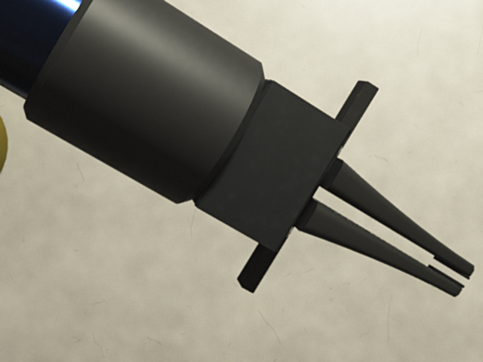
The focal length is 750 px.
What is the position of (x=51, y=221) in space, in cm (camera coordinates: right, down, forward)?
(-13.5, 2.9, 53.4)

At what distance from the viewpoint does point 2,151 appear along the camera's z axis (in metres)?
0.520

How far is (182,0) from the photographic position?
0.539 metres

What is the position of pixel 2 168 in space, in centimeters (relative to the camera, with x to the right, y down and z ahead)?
(-16.9, -0.9, 53.0)

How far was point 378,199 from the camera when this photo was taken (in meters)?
0.282

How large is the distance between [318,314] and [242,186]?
11.48 inches

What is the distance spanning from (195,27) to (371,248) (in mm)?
106

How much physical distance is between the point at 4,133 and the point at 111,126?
12.08 inches

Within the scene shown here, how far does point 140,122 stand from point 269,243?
0.064m

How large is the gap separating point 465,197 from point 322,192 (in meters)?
0.102

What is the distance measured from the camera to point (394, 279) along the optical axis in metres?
0.535

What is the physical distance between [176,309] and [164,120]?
0.310 meters

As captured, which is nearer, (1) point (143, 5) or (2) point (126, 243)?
(1) point (143, 5)

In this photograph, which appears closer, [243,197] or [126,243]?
[243,197]

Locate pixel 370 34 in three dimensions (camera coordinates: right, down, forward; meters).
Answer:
(0.093, -0.106, 0.539)

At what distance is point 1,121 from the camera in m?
0.525

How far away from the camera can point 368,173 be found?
53.6 cm

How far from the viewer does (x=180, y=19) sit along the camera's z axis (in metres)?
0.254

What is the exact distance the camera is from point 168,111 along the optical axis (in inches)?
9.60

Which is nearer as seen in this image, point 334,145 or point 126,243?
point 334,145

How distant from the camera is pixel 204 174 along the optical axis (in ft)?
0.829
